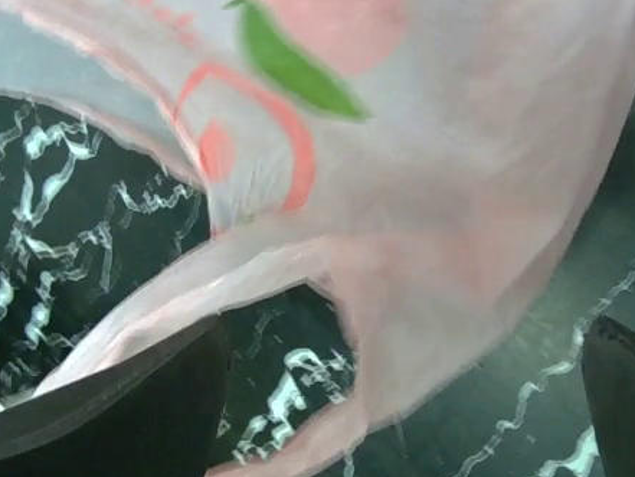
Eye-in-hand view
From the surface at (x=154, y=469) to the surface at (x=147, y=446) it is 6 millimetres.
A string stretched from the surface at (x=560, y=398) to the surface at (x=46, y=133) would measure 333 millimetres.
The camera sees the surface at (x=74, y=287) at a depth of 417 millimetres.
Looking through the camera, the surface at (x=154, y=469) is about 110 millimetres away.
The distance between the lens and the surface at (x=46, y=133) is 405 millimetres.
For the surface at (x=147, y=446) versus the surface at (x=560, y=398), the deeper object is the surface at (x=560, y=398).
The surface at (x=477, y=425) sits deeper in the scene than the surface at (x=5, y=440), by 220 millimetres.
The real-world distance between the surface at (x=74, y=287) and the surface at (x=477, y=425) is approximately 265 millimetres.
